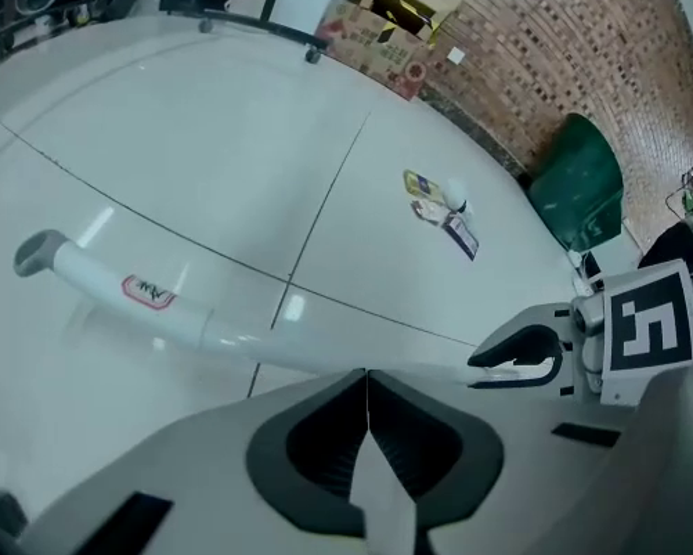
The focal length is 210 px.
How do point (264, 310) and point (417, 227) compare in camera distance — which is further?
point (417, 227)

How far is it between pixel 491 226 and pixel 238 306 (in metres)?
0.625

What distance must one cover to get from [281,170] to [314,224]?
0.322 ft

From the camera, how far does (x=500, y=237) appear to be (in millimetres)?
493

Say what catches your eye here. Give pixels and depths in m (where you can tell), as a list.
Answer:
- brick wall [555,39]
- white floor [210,150]: 0.226 m
- dark green container [581,177]

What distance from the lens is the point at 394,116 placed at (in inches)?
22.59

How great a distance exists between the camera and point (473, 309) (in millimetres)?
306

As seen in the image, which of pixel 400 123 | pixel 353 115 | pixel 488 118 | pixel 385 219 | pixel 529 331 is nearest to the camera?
pixel 529 331

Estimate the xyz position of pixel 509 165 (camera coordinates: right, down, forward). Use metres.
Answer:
(1.265, -0.868, 1.201)

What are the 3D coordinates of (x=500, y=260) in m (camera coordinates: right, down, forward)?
(0.371, -0.036, 0.426)

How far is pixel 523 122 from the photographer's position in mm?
919

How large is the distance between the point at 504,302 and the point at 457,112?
1392 mm

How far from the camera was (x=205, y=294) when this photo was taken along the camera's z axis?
0.167 meters

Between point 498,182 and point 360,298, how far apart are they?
1106 mm

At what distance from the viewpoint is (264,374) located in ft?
0.538

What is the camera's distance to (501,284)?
383mm

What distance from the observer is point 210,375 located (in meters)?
0.144

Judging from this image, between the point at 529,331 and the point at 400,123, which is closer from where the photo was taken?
the point at 529,331
